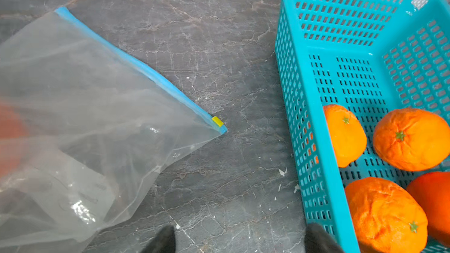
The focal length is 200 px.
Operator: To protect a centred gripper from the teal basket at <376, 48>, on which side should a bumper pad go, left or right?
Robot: right
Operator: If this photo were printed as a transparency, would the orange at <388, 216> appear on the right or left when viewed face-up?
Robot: right
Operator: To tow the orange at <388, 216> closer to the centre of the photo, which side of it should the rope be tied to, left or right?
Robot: left
